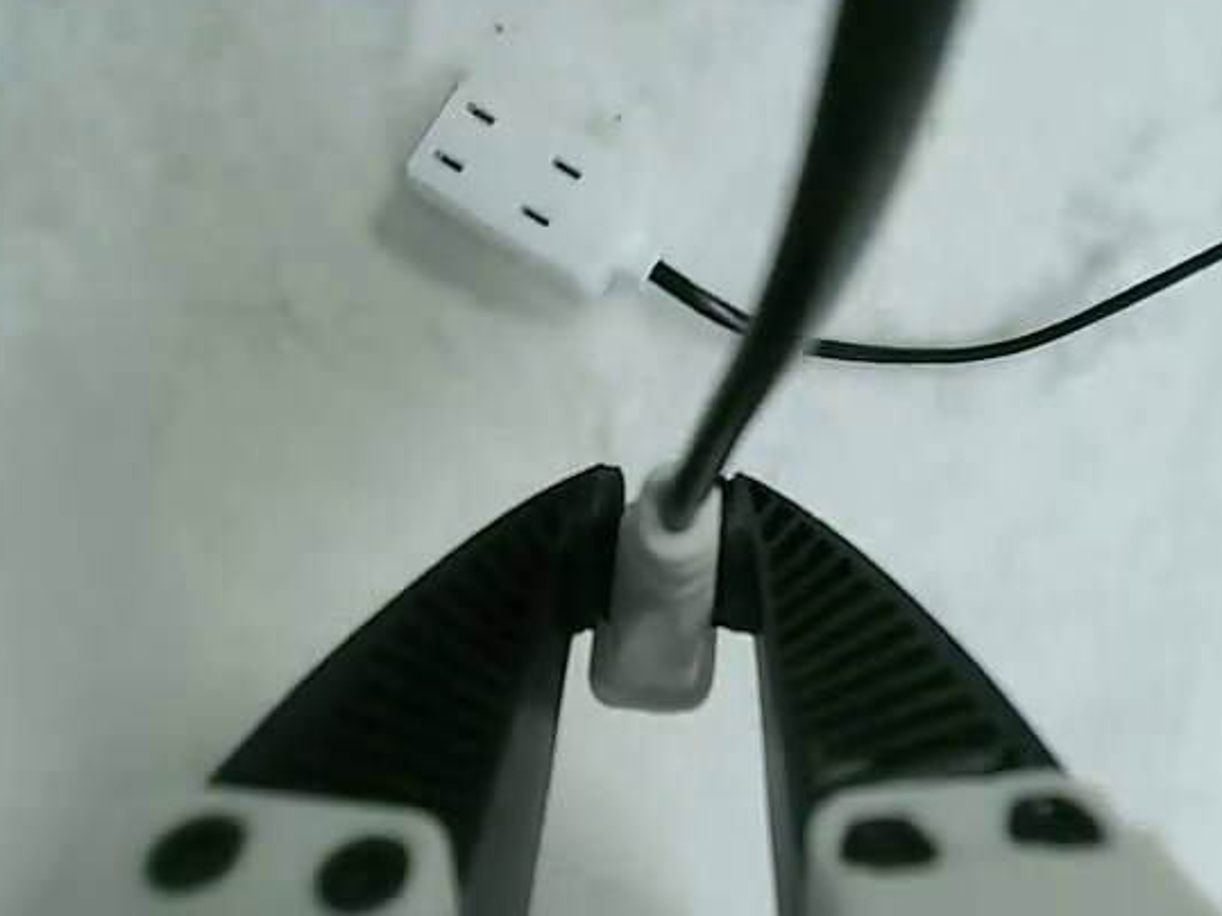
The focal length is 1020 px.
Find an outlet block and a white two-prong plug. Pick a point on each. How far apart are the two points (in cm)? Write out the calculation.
Outlet block: at (524, 177), depth ≈ 22.9 cm
White two-prong plug: at (651, 631), depth ≈ 12.5 cm
Gap across the image ≈ 8.3 cm
Depth gap = 22.9 - 12.5 = 10.4 cm
Straight-line distance = √(gap across the image² + depth gap²) = √(8.3² + 10.4²) = 13.3 cm
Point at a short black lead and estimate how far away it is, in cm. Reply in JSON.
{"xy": [964, 354], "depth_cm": 22.1}
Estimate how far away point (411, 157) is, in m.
0.230
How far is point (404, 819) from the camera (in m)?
0.074
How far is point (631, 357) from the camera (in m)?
0.224
